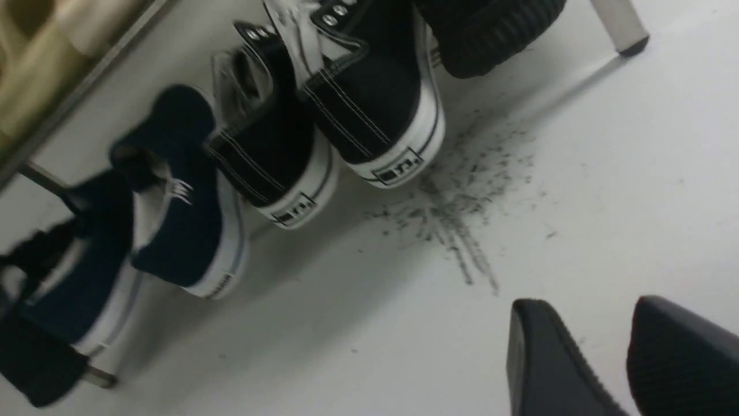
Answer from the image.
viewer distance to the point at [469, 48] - 12.5in
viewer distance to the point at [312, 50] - 12.1in
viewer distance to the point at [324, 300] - 17.6in
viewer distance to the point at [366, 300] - 16.1in
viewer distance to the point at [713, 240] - 10.1in
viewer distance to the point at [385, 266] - 16.4in
